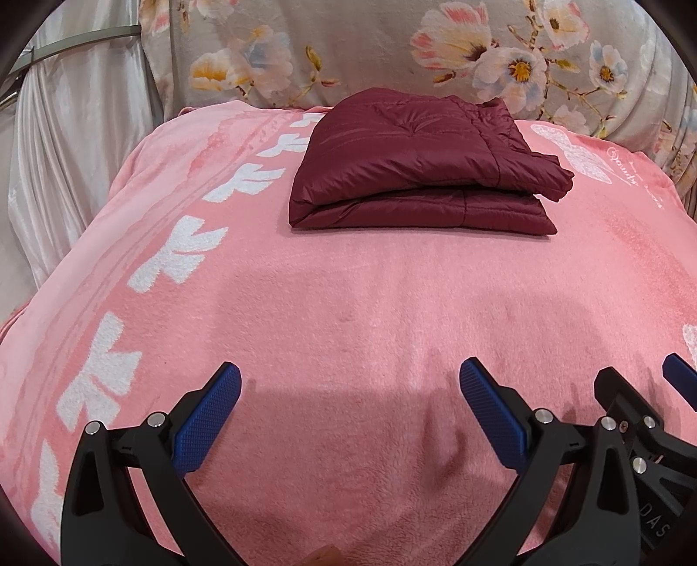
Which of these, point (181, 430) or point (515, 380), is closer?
point (181, 430)

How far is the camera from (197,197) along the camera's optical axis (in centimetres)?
32.7

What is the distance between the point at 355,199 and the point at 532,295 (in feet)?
0.520

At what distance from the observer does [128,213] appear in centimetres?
33.3

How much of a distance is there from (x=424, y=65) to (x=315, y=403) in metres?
0.625

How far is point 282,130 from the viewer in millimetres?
480

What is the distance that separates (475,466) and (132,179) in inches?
26.30

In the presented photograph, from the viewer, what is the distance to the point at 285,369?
145 millimetres

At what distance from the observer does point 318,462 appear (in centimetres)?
10.7

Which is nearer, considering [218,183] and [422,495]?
[422,495]

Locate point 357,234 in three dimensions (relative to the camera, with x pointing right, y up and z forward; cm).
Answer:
(0.8, 4.1, 22.5)

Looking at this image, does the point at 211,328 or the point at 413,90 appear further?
the point at 413,90

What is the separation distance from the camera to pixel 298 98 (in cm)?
54.9

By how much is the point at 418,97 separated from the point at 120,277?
0.417 m

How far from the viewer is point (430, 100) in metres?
0.272

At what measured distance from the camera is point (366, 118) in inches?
9.94

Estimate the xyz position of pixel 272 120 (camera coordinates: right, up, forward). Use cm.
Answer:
(-16.8, 36.1, 50.0)
